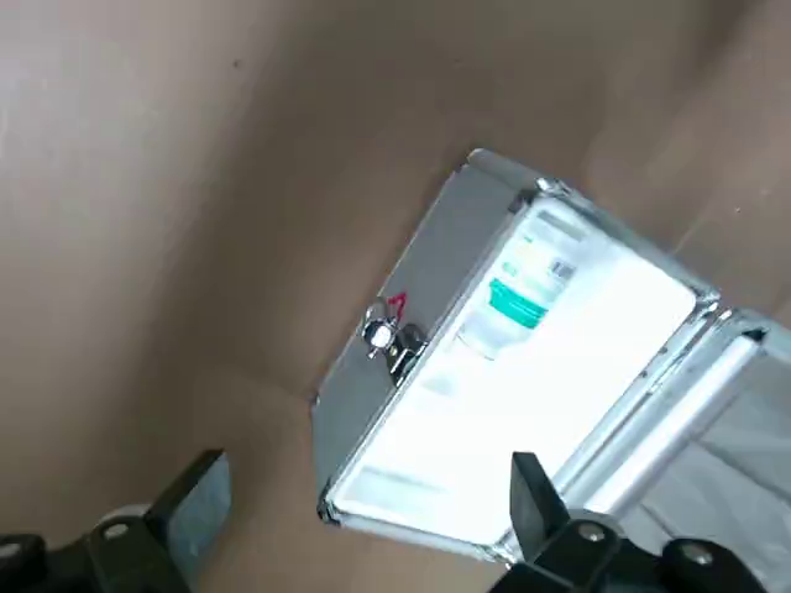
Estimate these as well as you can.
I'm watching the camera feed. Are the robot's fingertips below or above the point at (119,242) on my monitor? below
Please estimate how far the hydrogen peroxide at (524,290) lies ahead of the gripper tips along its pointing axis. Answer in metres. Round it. 0.11
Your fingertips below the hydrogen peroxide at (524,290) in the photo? yes
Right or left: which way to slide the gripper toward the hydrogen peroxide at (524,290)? right
